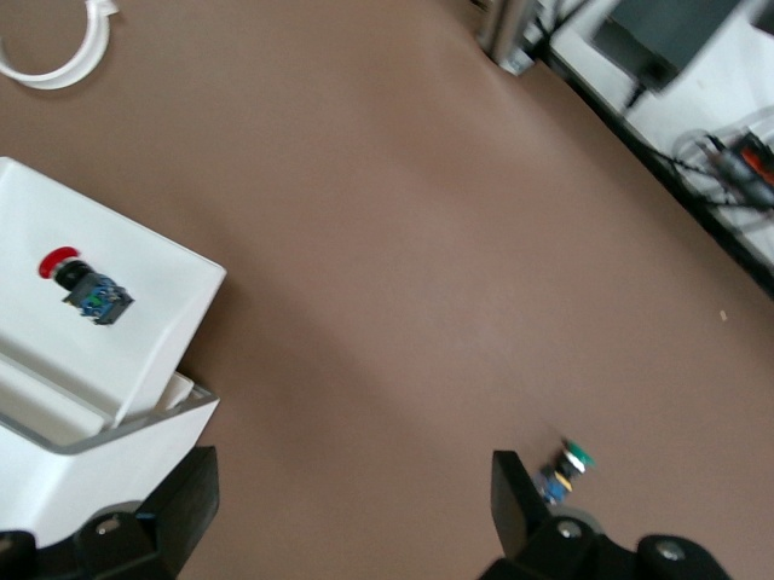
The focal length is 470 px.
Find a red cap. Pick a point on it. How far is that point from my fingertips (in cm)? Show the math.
Where the fingertips would meet: pixel (359, 462), depth ≈ 16.4 cm
Red cap: pixel (52, 260), depth ≈ 43.3 cm
Ahead = object depth − fingertip depth = 43.3 − 16.4 = 26.9 cm
Right of the fingertips ≈ -30.4 cm
Down from the fingertips ≈ -8.9 cm
Distance = √(ahead² + right² + down²) = √(26.9² + (-30.4)² + (-8.9)²) = 41.6 cm
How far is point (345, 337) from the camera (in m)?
0.592
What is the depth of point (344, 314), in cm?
59.4
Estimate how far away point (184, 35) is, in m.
0.626
